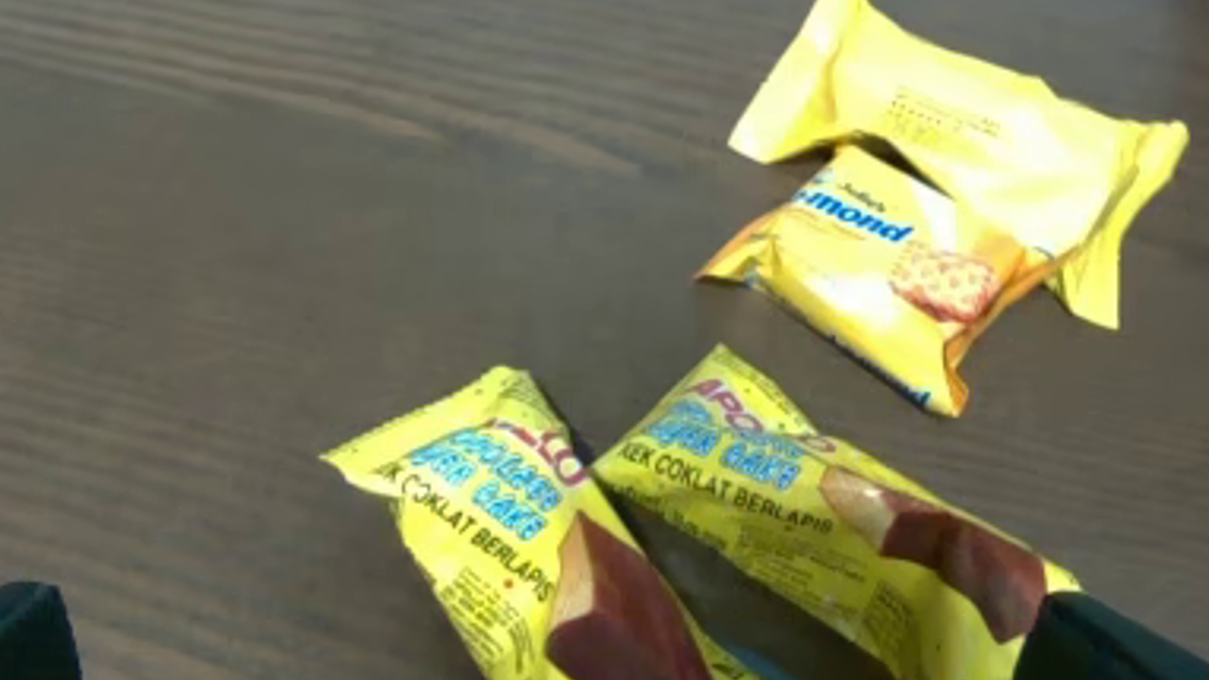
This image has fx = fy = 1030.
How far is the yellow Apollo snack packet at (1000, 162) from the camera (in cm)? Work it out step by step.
Physical size ~ 10.9 cm
Edges: (777, 63), (1130, 220)
Size in pixels = sqrt((1130 - 777)**2 + (220 - 63)**2) = 386 px
Depth = focal length * physical size / size in pixels = 1030 * 10.9 / 386 = 29.1 cm
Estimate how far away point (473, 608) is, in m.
0.202
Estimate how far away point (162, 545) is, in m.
0.231
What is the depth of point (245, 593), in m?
0.224
